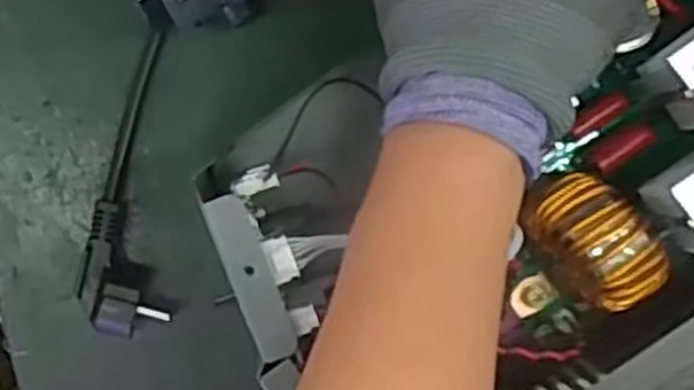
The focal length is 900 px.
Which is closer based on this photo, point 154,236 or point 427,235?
point 427,235

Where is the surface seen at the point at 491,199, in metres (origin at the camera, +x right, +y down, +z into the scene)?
(0.048, 0.001, 0.327)

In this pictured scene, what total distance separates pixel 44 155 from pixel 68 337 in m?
0.103

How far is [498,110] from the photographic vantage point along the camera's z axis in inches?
12.93

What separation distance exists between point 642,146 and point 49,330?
1.024ft

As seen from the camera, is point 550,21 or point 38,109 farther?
point 38,109

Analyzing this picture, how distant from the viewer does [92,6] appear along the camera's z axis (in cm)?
46.8

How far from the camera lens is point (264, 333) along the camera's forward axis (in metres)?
0.344

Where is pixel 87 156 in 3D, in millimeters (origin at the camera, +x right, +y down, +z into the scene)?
(-143, -21, 480)

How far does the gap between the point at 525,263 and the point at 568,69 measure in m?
0.127

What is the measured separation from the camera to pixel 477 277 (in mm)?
323

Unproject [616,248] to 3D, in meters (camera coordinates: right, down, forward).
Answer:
(0.102, 0.020, 0.381)

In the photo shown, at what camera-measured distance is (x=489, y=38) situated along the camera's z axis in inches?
12.98

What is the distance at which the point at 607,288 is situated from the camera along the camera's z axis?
15.15 inches

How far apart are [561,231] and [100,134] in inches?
9.59

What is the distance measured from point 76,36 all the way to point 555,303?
276mm

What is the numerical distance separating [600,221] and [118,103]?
0.818ft

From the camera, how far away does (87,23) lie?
0.471 metres

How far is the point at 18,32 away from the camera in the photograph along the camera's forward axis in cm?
47.1

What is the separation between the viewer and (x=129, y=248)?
1.603 ft
